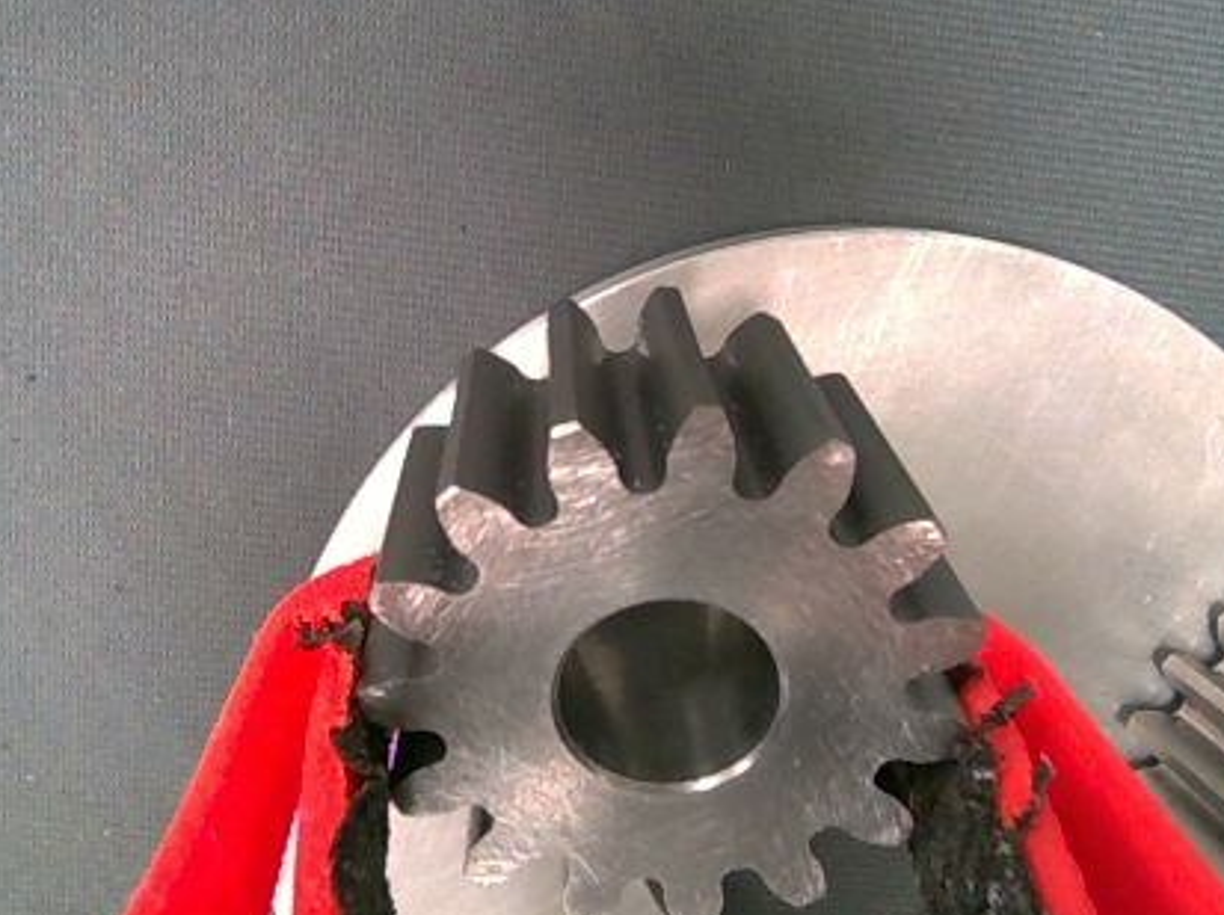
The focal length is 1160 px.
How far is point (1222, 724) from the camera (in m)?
0.125
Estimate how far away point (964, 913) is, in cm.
7.4
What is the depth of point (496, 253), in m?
0.132
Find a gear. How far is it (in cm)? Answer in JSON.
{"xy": [662, 578], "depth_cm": 7.4}
